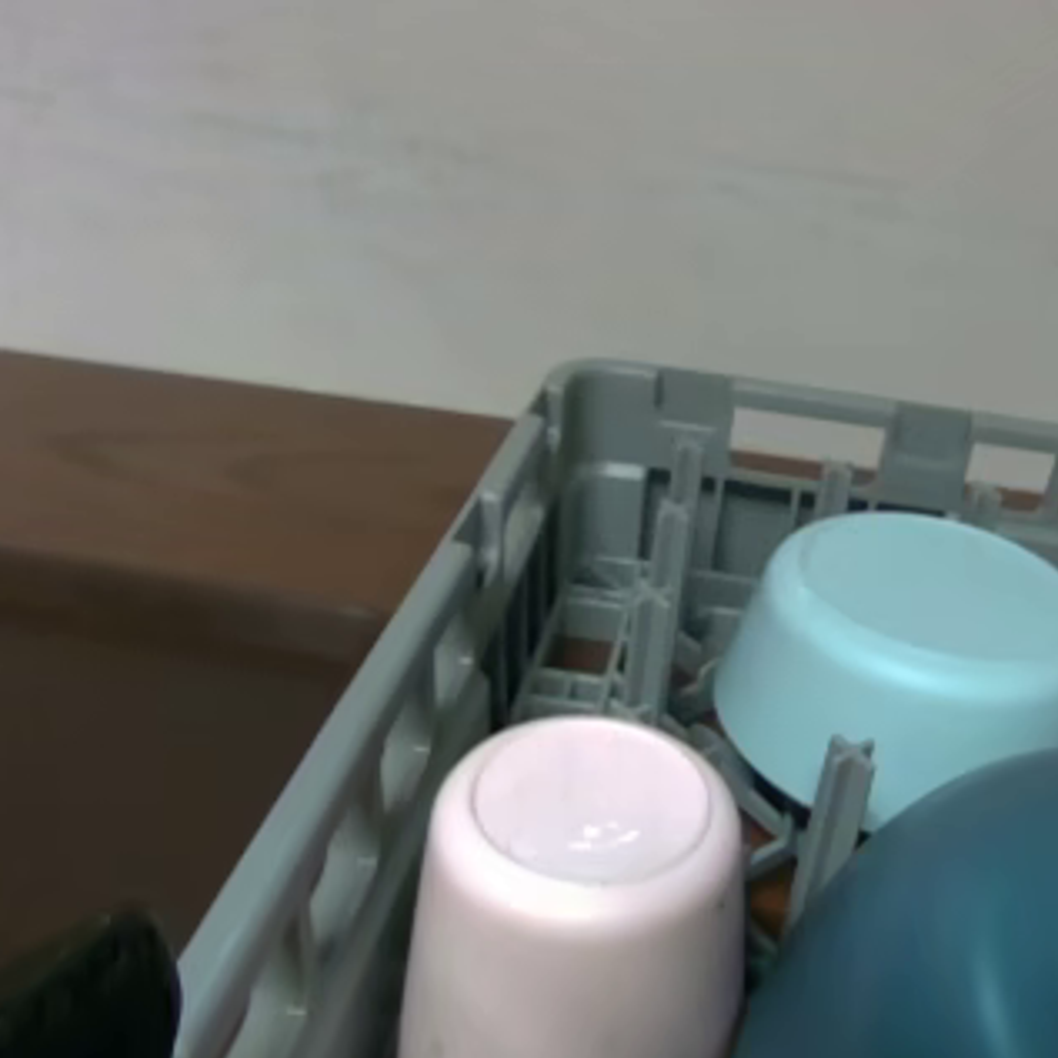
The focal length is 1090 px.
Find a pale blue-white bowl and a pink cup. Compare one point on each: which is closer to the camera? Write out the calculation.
Pale blue-white bowl: pixel (916, 639), depth ≈ 28.3 cm
Pink cup: pixel (575, 952), depth ≈ 18.0 cm
Compare the depths: 18.0 < 28.3
Answer: pink cup
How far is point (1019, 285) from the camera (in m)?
0.57
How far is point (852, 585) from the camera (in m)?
0.30
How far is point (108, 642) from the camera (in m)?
0.39
